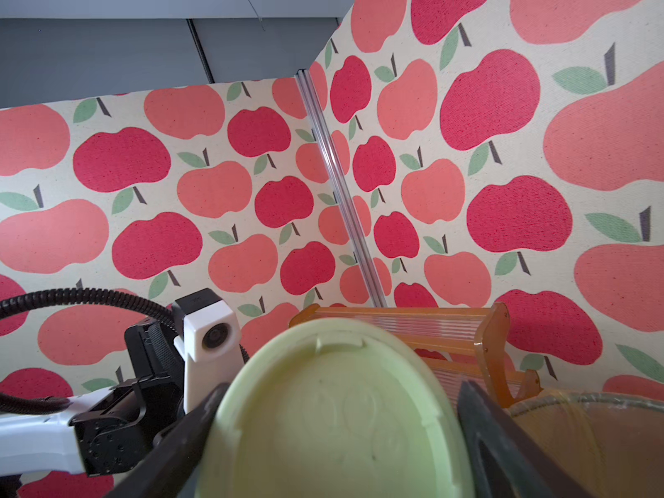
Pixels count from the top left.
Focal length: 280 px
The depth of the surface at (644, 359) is 411 mm.
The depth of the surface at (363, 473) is 83 mm.
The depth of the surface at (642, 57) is 321 mm.
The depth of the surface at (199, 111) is 762 mm.
